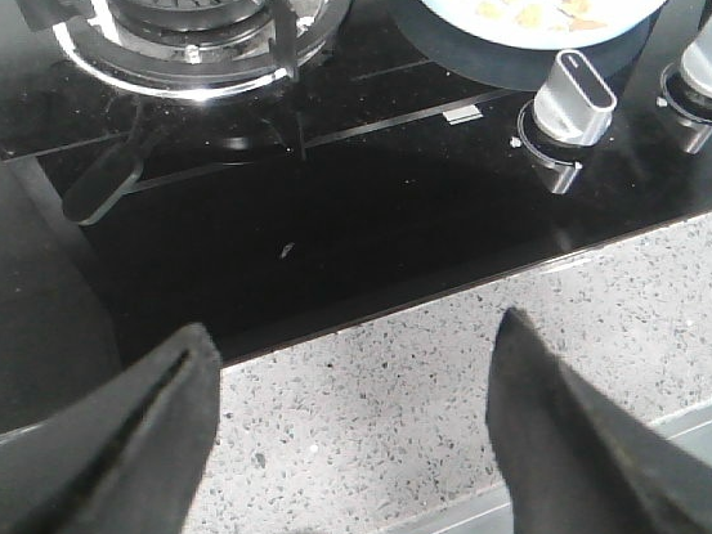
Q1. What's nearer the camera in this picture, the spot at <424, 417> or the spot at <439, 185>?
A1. The spot at <424, 417>.

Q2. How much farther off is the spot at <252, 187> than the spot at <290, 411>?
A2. 4.8 cm.

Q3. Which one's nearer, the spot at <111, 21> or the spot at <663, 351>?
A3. The spot at <663, 351>.

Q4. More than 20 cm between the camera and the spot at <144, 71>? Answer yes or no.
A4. Yes.

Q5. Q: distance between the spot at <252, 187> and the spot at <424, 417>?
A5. 14.4 cm.

